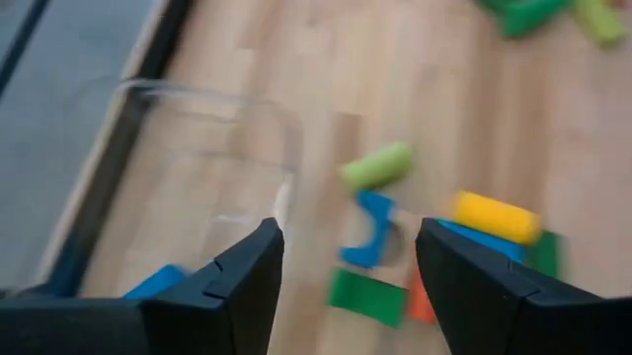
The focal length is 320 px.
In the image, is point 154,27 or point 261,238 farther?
point 154,27

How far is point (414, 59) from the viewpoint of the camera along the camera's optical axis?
1.103 ft

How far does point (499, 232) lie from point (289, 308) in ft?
0.632

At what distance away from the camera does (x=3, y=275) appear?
0.910 feet

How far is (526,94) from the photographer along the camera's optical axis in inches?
12.58

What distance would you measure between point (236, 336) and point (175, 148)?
0.296 m

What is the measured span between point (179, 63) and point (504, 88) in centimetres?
34.4

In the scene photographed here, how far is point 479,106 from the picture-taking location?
1.044ft

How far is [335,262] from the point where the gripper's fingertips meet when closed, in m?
0.184

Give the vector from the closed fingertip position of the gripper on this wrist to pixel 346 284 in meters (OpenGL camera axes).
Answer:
(0.012, -0.067, -0.153)

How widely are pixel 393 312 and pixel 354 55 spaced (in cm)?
25.5

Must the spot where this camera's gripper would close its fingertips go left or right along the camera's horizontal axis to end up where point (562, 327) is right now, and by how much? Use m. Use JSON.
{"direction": "right", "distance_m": 0.027}

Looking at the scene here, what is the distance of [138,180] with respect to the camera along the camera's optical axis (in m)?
0.313

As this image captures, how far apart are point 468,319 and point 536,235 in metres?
0.255

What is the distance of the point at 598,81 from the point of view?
0.319 m

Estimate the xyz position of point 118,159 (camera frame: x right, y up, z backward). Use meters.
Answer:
(-0.200, 0.021, -0.316)

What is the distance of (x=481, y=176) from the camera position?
300mm

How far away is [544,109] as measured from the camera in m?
0.314

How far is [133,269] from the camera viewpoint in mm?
291

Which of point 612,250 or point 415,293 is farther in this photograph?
point 612,250

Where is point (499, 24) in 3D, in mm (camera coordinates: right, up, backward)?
(195, 169, -342)

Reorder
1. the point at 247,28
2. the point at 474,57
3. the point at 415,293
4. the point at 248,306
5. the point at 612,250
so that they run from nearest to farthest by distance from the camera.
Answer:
the point at 248,306, the point at 415,293, the point at 612,250, the point at 474,57, the point at 247,28

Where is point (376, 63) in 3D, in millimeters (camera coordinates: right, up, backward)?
(61, 124, -337)

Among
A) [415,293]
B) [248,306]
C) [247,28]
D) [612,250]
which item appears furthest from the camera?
[247,28]

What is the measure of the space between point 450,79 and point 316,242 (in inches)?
8.46

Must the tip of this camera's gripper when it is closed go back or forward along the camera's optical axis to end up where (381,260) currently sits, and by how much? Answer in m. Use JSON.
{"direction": "forward", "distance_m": 0.148}

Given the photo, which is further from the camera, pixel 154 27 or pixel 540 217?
pixel 154 27
